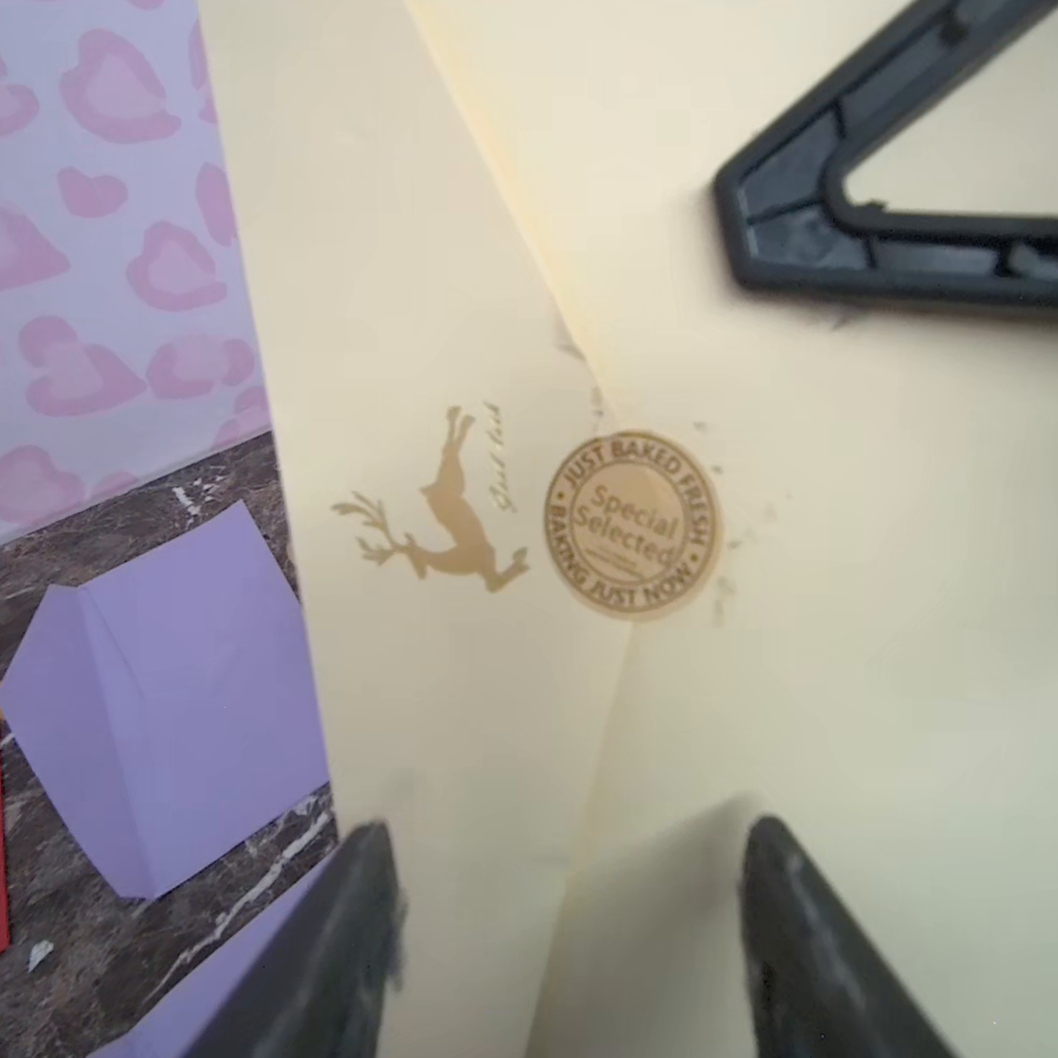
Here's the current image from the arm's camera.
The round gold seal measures 23 millimeters across.
